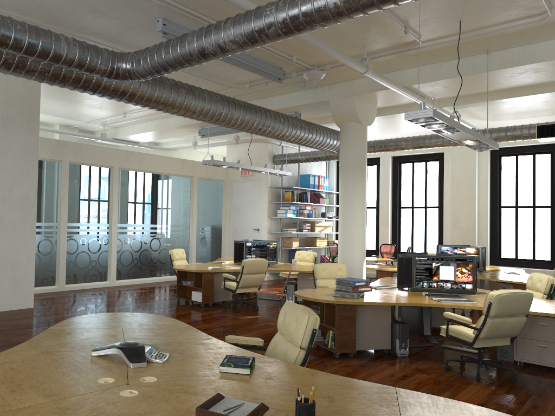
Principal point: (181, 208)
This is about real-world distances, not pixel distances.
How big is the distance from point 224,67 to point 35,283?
6221 mm

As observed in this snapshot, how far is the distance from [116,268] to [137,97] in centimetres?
655

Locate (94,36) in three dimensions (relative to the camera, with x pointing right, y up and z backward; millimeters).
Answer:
(-1313, 2591, -7260)

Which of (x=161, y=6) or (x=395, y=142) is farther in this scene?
(x=395, y=142)

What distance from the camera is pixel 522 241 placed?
18.9 meters

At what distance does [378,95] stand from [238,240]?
415cm

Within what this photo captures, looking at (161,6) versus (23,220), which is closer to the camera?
(161,6)

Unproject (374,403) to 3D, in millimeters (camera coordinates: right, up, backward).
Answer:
(1011, -1025, -2515)

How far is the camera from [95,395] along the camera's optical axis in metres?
2.54

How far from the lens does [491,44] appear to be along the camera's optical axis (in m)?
7.19

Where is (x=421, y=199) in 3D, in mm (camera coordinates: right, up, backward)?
(10319, 361, -20674)

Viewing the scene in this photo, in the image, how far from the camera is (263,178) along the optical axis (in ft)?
47.3

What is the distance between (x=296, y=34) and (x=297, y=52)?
361cm

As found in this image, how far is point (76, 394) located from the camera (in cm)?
255

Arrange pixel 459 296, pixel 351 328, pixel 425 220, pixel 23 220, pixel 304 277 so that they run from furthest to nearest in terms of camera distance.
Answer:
pixel 425 220 → pixel 304 277 → pixel 23 220 → pixel 459 296 → pixel 351 328

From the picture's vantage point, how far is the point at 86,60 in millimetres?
5438

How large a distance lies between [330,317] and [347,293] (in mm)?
401

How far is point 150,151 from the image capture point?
16.9 m

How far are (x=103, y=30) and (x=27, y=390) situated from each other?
224 inches

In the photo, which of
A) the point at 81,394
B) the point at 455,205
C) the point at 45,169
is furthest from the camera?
the point at 455,205

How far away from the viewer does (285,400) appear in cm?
254

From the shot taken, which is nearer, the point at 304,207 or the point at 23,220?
the point at 23,220

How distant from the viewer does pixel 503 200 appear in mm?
19267
